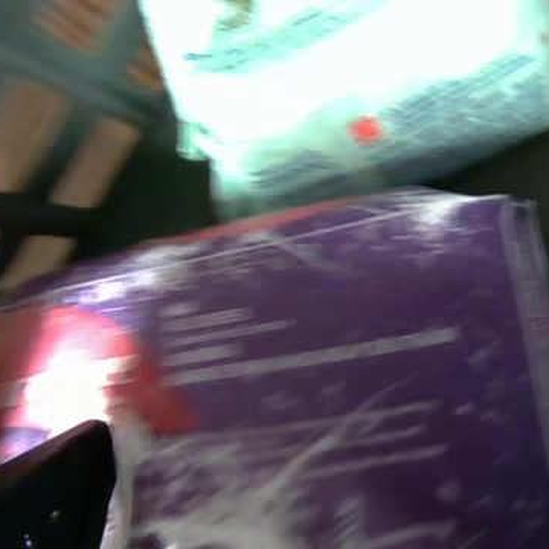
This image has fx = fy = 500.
1. Calculate the gripper-frame translation, excluding approach, that aligns the gripper with the purple packet. [mm] No need to be exact. Digits only. Positive means right and down.
(+1, -28)
